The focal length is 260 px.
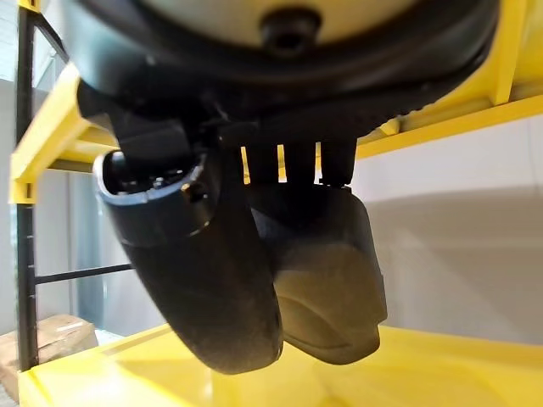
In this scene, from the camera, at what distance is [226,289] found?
68 millimetres

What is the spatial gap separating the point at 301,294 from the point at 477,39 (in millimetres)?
86

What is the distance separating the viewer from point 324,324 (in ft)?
0.36

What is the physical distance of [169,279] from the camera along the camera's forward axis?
0.06 metres

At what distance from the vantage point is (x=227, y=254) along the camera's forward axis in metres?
0.06

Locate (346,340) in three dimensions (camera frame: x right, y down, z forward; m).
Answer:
(0.035, 0.058, 0.116)

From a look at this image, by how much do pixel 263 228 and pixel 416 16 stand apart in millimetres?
75

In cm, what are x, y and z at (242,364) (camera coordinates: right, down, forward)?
(-0.9, 5.2, 8.8)

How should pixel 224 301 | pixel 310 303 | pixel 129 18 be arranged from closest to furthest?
pixel 129 18, pixel 224 301, pixel 310 303

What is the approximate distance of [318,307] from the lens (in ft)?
0.34

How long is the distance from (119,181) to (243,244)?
0.03 m

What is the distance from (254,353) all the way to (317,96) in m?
0.08

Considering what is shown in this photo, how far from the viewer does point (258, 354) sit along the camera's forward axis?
8.8cm

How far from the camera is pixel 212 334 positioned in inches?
2.97

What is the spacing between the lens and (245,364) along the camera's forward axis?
3.47 inches

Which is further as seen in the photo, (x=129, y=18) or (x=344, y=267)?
(x=344, y=267)

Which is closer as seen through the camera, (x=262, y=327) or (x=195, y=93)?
(x=195, y=93)

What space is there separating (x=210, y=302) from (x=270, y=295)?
0.064ft

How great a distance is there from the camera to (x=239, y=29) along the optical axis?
4.2cm

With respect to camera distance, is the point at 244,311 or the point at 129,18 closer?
the point at 129,18

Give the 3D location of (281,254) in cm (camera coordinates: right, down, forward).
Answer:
(0.4, 1.5, 9.0)

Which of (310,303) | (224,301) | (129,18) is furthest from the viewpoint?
(310,303)
